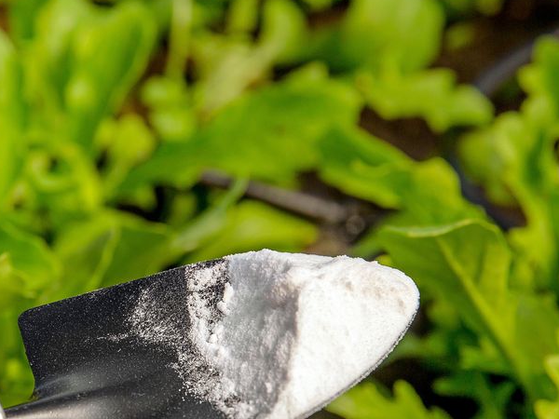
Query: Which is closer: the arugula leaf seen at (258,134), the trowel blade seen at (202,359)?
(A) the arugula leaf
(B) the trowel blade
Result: (B) the trowel blade
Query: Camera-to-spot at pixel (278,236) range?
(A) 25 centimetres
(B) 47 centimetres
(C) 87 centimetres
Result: (B) 47 centimetres
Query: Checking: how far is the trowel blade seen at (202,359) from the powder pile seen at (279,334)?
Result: 2 centimetres
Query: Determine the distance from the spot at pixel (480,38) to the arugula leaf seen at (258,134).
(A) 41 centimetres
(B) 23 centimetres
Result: (B) 23 centimetres
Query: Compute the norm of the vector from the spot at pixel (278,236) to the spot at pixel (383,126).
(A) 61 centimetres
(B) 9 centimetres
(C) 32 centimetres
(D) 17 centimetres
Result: (D) 17 centimetres
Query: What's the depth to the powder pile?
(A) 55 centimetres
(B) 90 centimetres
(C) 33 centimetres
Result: (C) 33 centimetres
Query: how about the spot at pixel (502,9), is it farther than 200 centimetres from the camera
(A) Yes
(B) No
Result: (B) No
